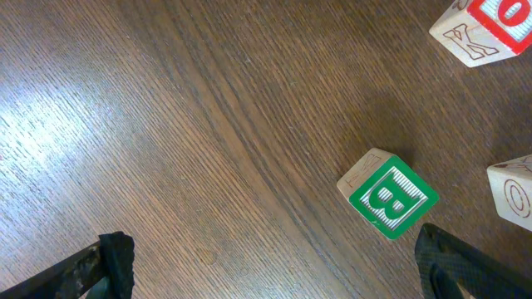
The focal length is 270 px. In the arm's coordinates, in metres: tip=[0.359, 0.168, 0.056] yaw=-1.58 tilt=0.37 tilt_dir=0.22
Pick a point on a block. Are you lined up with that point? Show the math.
Block: at (483, 28)
Spot straight below the gripper: (274, 197)
Gap right in the picture ~ 0.092 m
Gap up in the picture ~ 0.086 m
Picture right, in the arm's axes = (cos(yaw), sin(yaw)) = (cos(-1.58), sin(-1.58)) = (-0.009, -1.000)
Picture up, in the arm's axes = (-sin(yaw), cos(yaw)) = (1.000, -0.009)
Move = gap right * picture right + gap up * picture up = 0.092 * (-0.009, -1.000) + 0.086 * (1.000, -0.009) = (0.085, -0.093) m
Target = tip + move = (0.359, 0.168) + (0.085, -0.093) = (0.444, 0.075) m
Distance to move = sqrt(0.085**2 + (-0.093)**2) = 0.126 m
Lined up (within 0.02 m)? 0.126 >= 0.02, so no
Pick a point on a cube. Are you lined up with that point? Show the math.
Cube: at (509, 174)
Spot straight below the gripper: (274, 197)
Gap right in the picture ~ 0.119 m
Gap up in the picture ~ 0.019 m
Picture right, in the arm's axes = (cos(yaw), sin(yaw)) = (cos(-1.58), sin(-1.58)) = (-0.009, -1.000)
Picture up, in the arm's axes = (-sin(yaw), cos(yaw)) = (1.000, -0.009)
Move = gap right * picture right + gap up * picture up = 0.119 * (-0.009, -1.000) + 0.019 * (1.000, -0.009) = (0.018, -0.119) m
Target = tip + move = (0.359, 0.168) + (0.018, -0.119) = (0.377, 0.049) m
Distance to move = sqrt(0.018**2 + (-0.119)**2) = 0.120 m
Lined up (within 0.02 m)? 0.120 >= 0.02, so no
